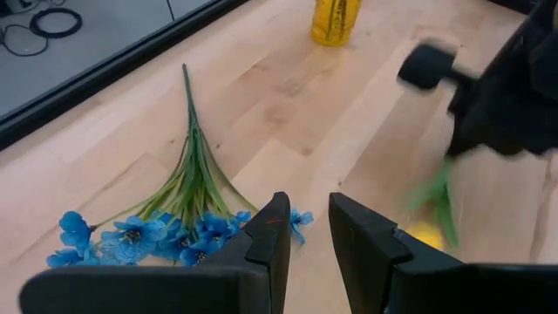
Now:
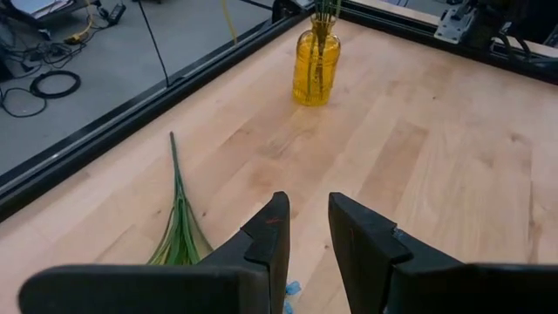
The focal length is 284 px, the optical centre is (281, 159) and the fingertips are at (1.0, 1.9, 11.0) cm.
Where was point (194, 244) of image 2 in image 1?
[209, 173]
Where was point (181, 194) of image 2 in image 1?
[195, 124]
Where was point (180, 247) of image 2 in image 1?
[195, 173]
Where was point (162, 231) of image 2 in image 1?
[176, 158]
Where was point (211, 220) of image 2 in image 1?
[225, 151]
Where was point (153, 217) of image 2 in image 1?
[166, 146]
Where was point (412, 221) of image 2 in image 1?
[427, 165]
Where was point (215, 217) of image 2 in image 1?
[229, 149]
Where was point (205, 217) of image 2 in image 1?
[219, 149]
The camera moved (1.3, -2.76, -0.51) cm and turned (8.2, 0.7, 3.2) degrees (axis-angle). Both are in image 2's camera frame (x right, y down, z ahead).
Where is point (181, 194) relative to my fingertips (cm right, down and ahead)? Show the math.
Match in image 1: (195, 124)
Lens distortion: small
Without the rotation = (195, 124) rotated by (-8.2, -0.7, -3.2) degrees = (191, 170)
Parallax in y = 170 - 194 = -24 px
Pixels from centre = 170 - 159 = 11 px
Depth = (focal length × move down - pixels from centre × move ahead) / parallax = (284 × (-2.76) - 11 × (-0.51)) / (-24) = (-783.84 - (-5.61)) / (-24) = -778.23 / (-24) = 32.4 cm
Right of the camera = (x - centre x) × depth / focal length = (181 - 281) × 32.4 / 284 = -11.4 cm
Down from the camera = (y - centre y) × depth / focal length = (194 - 159) × 32.4 / 284 = 4.0 cm
Offset = (right, down, depth) - fingertips = (-11.4, 4.0, 32.4) - (1.0, 1.9, 11.0) = (-12.4, 2.1, 21.4) cm
Would the fingertips close on that exact spot? no
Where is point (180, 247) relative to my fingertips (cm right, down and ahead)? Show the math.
Match in image 1: (195, 173)
Lens distortion: small
Without the rotation = (195, 173) rotated by (-8.2, -0.7, -3.2) degrees = (192, 219)
Parallax in y = 219 - 247 = -28 px
Pixels from centre = 219 - 159 = 60 px
Depth = (focal length × move down - pixels from centre × move ahead) / parallax = (284 × (-2.76) - 60 × (-0.51)) / (-28) = (-783.84 - (-30.6)) / (-28) = -753.24 / (-28) = 26.9 cm
Right of the camera = (x - centre x) × depth / focal length = (180 - 281) × 26.9 / 284 = -9.6 cm
Down from the camera = (y - centre y) × depth / focal length = (247 - 159) × 26.9 / 284 = 8.3 cm
Offset = (right, down, depth) - fingertips = (-9.6, 8.3, 26.9) - (1.0, 1.9, 11.0) = (-10.6, 6.4, 15.9) cm
Would the fingertips close on that exact spot? no
